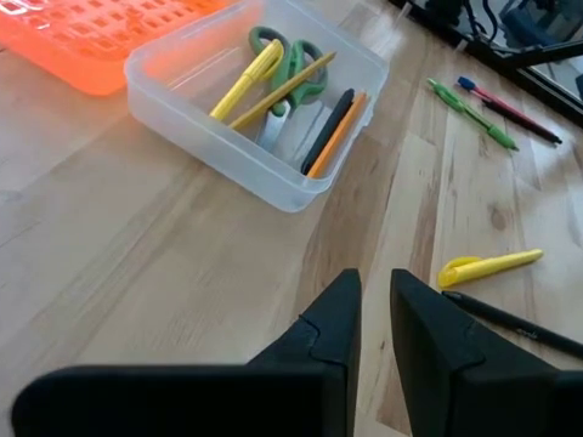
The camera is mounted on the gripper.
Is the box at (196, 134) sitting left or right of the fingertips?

Left

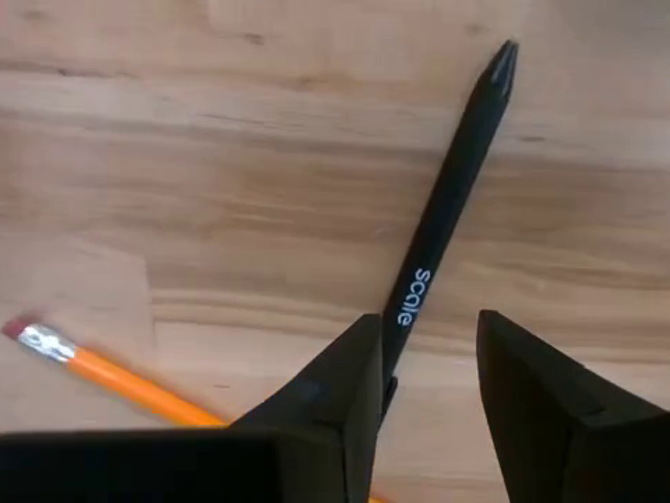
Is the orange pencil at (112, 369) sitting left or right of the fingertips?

Left

